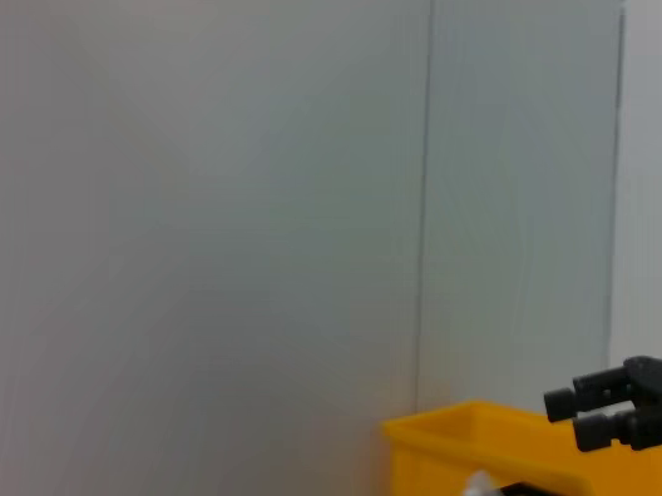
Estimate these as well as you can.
Between the surface at (74, 327) and the surface at (330, 381), how far is it? 227 mm
Give the 3D distance separating the surface at (215, 342) and the surface at (635, 467). 364 mm
Compute the depth of the surface at (201, 54) in camera coordinates. 500 mm
I need to know if the surface at (635, 467) is closer than 320 mm to the camera. no
Distance between the surface at (563, 214) and the surface at (361, 470) please 412 mm
hey which is further back, the surface at (361, 470) or the surface at (74, 327) the surface at (361, 470)
Say whether the surface at (215, 342) sits closer to the lens than the surface at (563, 214) does. yes
Could you estimate how far the surface at (330, 381) is from the camera? 609 mm
